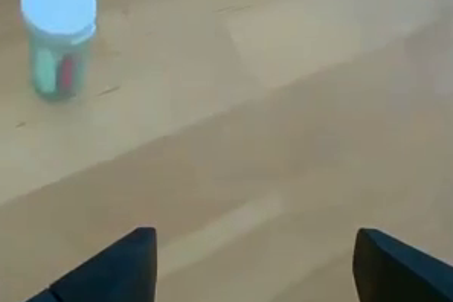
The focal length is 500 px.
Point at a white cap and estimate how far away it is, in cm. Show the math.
Position in the image: (58, 0)
Opposite edges: (22, 8), (95, 8)
Size in pixels = 95 − 22 = 73 px
Physical size ≈ 2.6 cm
Distance = focal length × physical size / size in pixels = 500 × 2.6 / 73 = 17.8 cm
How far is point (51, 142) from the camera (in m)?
0.226
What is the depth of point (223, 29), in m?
0.274
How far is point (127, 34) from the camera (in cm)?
25.4
